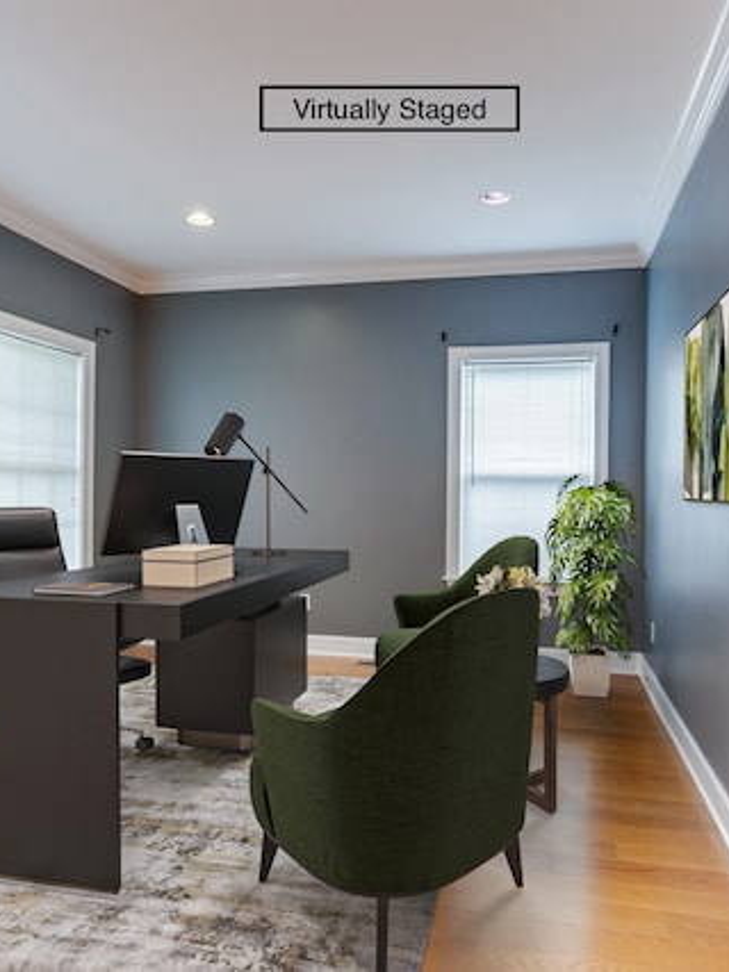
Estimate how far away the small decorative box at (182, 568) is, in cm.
223.6
